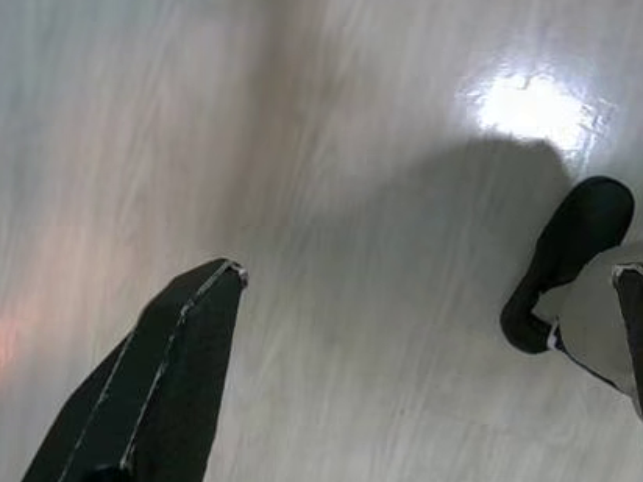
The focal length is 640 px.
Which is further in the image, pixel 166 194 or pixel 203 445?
pixel 166 194

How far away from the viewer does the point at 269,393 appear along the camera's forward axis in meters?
0.67

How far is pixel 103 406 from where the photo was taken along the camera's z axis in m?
0.08

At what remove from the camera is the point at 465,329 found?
0.61 metres

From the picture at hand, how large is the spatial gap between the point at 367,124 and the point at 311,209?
98 mm

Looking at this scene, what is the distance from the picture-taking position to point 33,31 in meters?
0.61

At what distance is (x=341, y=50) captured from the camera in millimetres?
567

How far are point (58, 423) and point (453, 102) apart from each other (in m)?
0.53

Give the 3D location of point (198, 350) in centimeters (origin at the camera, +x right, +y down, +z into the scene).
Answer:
(-1.7, 1.5, 9.1)

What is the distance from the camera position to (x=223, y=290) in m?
0.10

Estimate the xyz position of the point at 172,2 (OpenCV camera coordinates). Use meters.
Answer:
(-0.136, -0.220, 0.582)

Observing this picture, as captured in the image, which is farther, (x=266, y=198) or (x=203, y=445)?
(x=266, y=198)

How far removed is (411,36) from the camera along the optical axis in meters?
0.55

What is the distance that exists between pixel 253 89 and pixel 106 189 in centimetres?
17.6

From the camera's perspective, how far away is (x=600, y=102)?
0.54 meters

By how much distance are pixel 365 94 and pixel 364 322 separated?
221 mm

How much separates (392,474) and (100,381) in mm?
637

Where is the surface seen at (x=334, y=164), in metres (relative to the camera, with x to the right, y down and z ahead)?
(0.013, -0.073, 0.592)

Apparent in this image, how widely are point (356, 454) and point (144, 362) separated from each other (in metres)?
0.62

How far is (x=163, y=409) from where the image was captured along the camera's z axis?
7.9cm

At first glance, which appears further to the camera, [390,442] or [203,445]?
[390,442]
